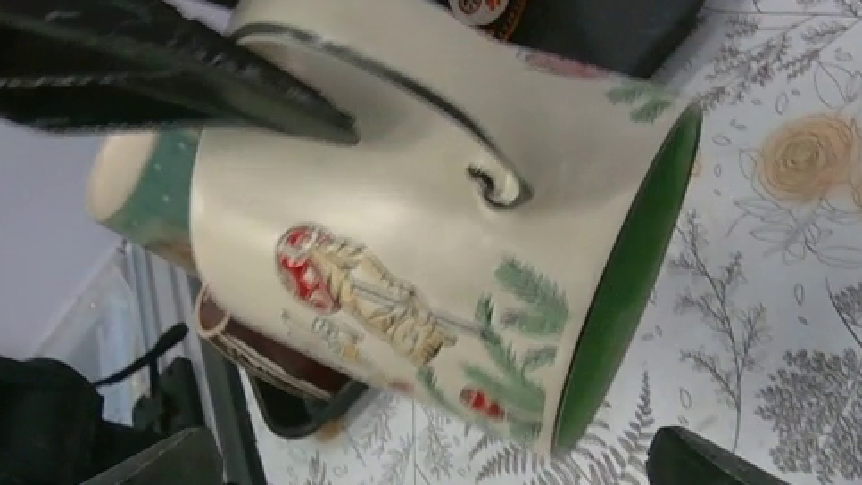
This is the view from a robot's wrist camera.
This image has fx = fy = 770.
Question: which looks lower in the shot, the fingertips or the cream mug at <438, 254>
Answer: The fingertips.

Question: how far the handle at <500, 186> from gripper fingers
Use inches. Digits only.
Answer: 2.2

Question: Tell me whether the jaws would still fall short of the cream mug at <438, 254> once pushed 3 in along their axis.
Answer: Nope.

